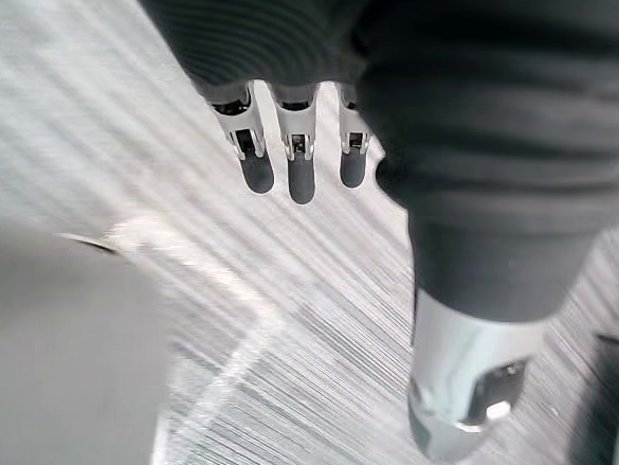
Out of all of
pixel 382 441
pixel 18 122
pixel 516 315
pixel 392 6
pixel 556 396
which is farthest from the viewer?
pixel 556 396

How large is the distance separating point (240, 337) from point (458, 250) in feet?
1.682

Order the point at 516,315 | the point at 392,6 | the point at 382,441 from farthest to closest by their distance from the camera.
the point at 382,441, the point at 516,315, the point at 392,6

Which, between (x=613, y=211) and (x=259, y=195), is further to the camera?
(x=259, y=195)

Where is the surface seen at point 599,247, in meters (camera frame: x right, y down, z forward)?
(1.058, 0.054, 1.142)

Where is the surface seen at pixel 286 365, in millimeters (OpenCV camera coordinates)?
(-41, 238, 562)

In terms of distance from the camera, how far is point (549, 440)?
894 mm

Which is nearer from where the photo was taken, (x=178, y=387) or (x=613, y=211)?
(x=613, y=211)

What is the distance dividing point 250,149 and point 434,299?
0.350 feet

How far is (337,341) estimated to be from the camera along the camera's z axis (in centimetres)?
61.5

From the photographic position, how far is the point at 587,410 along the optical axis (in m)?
1.008

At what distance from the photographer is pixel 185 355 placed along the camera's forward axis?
19.18 inches

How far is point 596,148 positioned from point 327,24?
0.052 metres

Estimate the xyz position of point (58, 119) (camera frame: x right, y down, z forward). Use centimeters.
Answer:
(-34.1, -15.3, 44.4)

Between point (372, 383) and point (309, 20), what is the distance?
690mm

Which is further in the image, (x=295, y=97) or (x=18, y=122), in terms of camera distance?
(x=18, y=122)

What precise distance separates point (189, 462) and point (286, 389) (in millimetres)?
177

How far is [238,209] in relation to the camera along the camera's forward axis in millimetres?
548

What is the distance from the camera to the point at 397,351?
0.677 meters

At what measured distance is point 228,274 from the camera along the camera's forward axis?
529 millimetres

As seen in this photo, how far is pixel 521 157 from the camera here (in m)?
0.056

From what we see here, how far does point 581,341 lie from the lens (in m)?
1.023

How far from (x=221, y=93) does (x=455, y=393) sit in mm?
112
